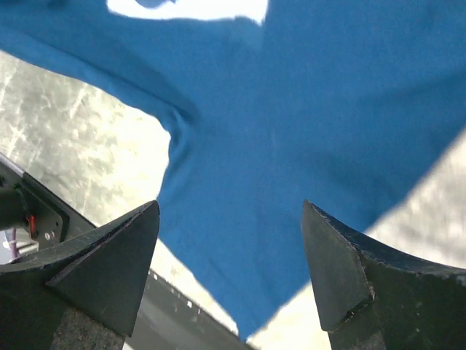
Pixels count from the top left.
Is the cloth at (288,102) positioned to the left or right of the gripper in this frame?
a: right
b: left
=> a
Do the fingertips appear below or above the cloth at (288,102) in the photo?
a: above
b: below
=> b
